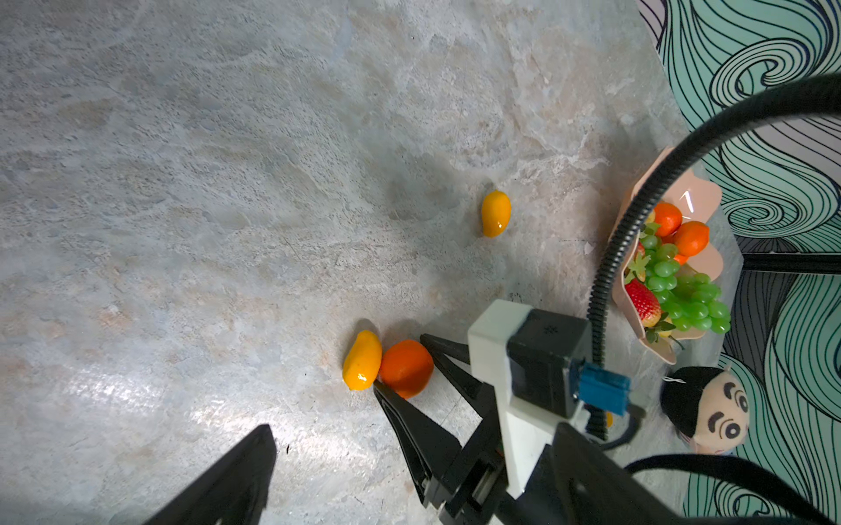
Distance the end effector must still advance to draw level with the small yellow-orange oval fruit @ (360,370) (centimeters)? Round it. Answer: Approximately 9 centimetres
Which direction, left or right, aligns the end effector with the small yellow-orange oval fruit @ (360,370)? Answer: Left
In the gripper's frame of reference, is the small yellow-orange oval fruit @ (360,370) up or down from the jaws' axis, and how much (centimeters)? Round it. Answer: 7 centimetres down
